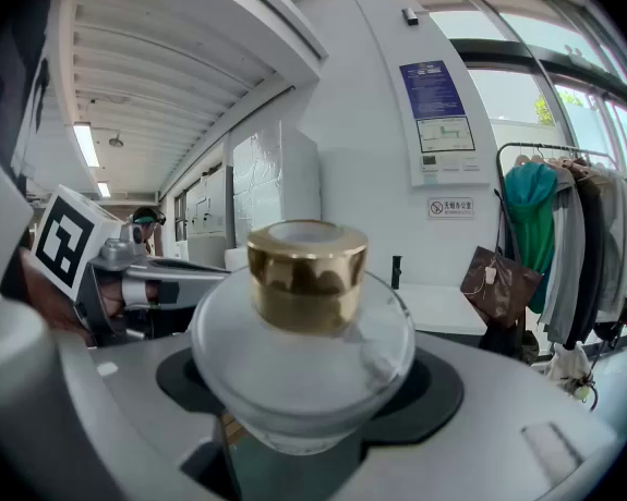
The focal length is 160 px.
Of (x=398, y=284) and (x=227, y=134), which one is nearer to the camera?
(x=398, y=284)

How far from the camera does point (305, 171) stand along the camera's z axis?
883 millimetres

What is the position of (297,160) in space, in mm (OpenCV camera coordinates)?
(-85, -483, 813)

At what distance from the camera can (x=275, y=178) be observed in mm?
744

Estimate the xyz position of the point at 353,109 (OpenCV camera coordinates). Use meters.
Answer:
(0.280, -0.940, 0.883)

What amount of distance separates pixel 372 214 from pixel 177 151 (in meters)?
3.372

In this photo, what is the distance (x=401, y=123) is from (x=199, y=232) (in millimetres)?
1669

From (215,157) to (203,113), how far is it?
0.721 meters

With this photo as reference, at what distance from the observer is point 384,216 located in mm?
898

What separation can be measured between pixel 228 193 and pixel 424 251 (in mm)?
1228

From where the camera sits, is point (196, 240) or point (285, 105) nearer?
point (196, 240)

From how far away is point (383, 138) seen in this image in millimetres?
831

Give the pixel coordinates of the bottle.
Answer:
(303, 342)

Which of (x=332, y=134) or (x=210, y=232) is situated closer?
(x=332, y=134)

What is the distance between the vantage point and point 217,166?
2.319m

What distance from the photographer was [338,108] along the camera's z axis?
3.072 feet

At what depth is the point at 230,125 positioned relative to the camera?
5.104ft

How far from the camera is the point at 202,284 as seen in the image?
0.131 meters
